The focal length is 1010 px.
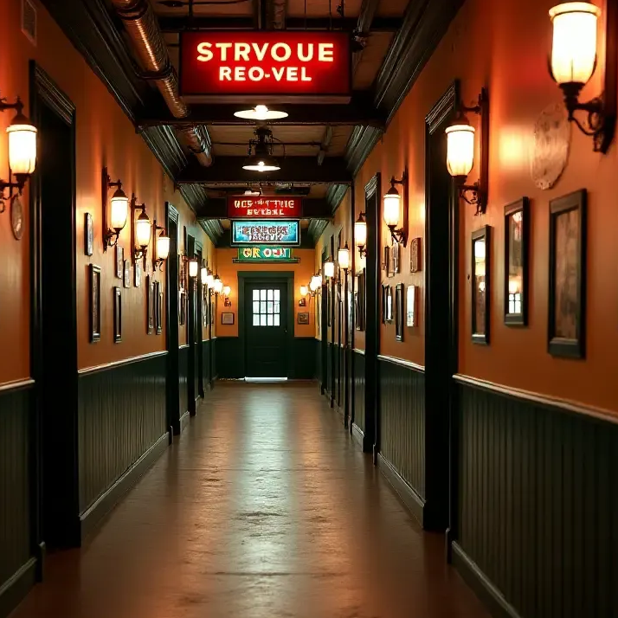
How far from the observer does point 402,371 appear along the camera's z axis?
8.59m

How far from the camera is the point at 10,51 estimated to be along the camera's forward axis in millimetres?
5242

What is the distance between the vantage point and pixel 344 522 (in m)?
7.36

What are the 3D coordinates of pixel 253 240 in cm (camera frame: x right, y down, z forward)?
(-81, -100, 1459)

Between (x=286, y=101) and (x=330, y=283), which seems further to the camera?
(x=330, y=283)

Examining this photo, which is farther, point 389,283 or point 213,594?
point 389,283

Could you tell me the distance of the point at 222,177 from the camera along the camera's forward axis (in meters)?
13.6

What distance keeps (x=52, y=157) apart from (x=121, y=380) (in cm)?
264

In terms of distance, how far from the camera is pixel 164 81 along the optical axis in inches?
317

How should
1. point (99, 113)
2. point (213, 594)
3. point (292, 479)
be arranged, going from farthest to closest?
1. point (292, 479)
2. point (99, 113)
3. point (213, 594)

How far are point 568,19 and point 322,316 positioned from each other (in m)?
17.4

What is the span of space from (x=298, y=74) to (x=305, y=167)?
313 inches

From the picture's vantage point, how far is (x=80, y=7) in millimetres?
6452

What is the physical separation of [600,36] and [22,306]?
3375 mm

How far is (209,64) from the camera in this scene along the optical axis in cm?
568

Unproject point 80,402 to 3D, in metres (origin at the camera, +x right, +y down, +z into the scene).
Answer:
(-1.54, 0.63, 6.70)

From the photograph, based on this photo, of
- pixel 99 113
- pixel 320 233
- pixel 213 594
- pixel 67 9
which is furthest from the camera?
pixel 320 233

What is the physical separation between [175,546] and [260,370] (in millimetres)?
18896

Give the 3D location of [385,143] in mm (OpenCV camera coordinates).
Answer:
(752, -1633, 9985)

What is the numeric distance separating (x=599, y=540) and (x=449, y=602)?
1.95 metres

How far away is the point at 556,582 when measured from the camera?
13.2 feet

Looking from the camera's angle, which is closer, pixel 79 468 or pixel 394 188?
pixel 79 468

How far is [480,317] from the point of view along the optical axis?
5663 mm
